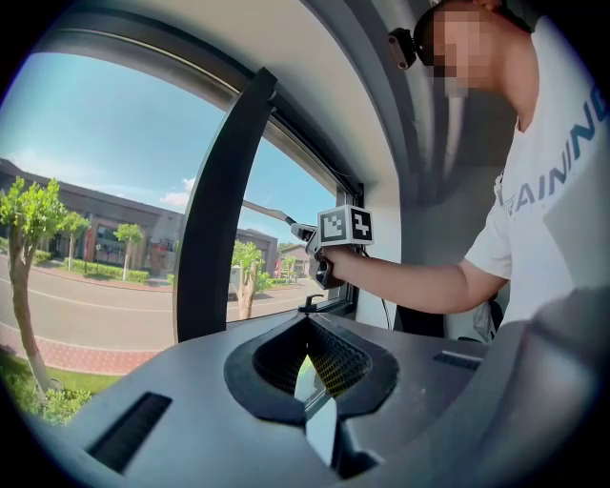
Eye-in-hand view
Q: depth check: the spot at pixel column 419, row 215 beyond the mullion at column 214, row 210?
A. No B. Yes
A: B
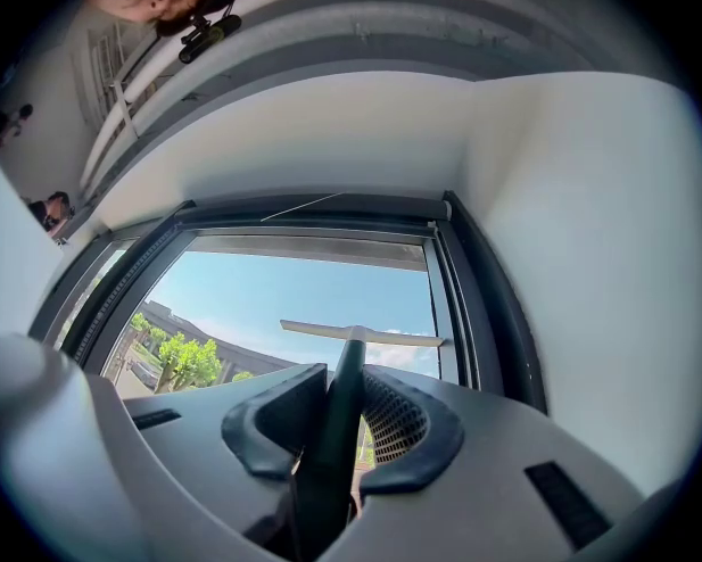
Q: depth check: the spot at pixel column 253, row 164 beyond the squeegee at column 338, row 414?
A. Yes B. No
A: A
